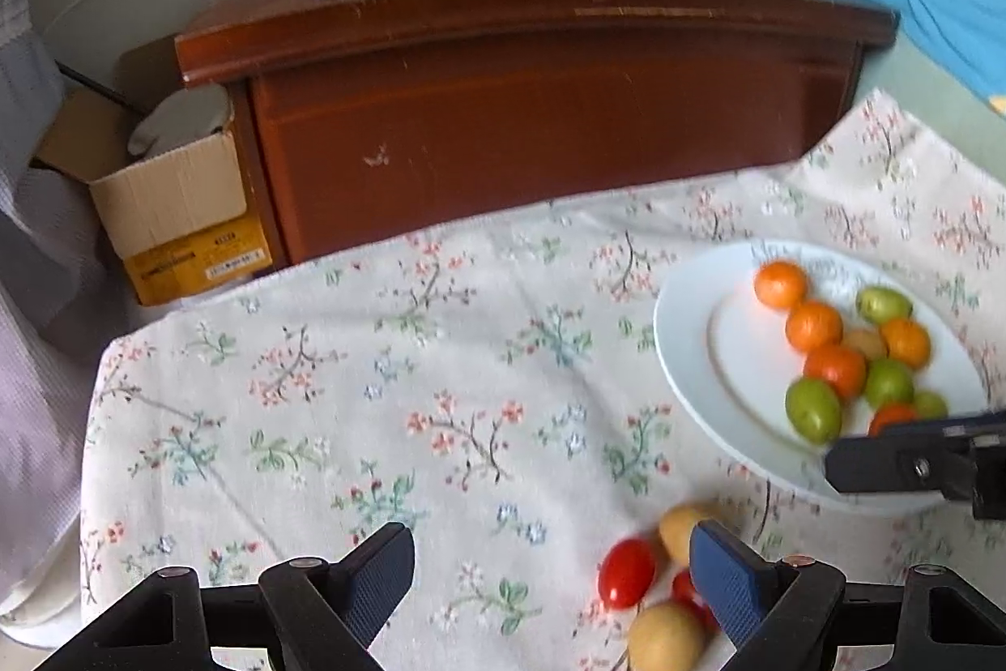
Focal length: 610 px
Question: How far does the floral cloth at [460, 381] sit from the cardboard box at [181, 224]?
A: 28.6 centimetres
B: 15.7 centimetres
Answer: A

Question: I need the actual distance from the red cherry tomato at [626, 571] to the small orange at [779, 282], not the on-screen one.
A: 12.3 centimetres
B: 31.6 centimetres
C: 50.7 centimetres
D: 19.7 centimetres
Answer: D

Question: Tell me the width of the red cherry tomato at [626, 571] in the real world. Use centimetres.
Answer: 2.1 centimetres.

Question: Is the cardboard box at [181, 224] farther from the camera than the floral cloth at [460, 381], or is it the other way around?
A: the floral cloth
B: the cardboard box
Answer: B

